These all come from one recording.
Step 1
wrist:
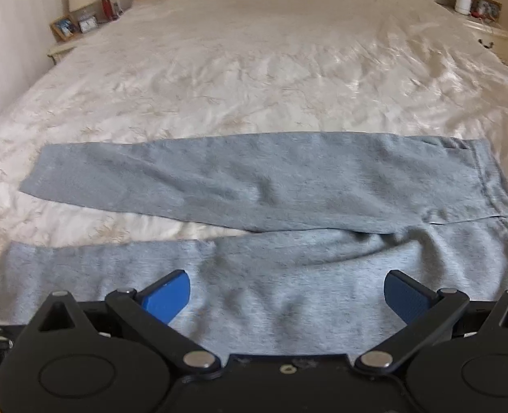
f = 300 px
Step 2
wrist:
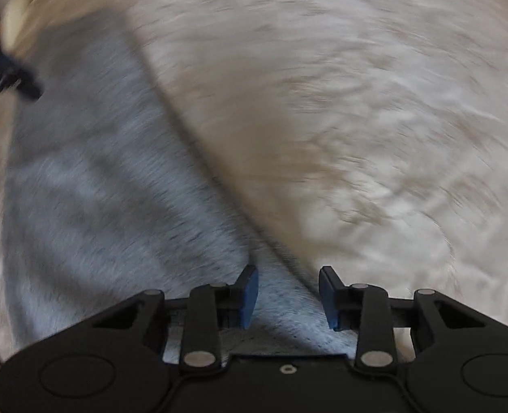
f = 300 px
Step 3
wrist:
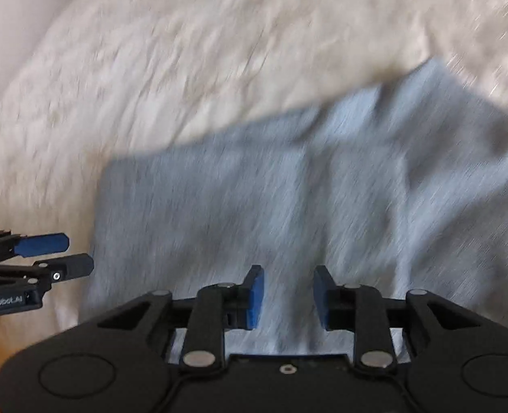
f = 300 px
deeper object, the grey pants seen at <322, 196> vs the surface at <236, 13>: The surface at <236, 13>.
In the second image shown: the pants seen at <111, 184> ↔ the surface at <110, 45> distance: 11.3 in.
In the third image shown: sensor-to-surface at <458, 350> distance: 2.0 in.
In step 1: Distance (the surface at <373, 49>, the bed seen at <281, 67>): 11.1 in.
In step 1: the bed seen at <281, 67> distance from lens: 25.5 in.
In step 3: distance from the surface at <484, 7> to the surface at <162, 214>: 20.6 in.
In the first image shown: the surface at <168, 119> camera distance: 21.9 in.
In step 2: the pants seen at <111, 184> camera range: 10.4 in.
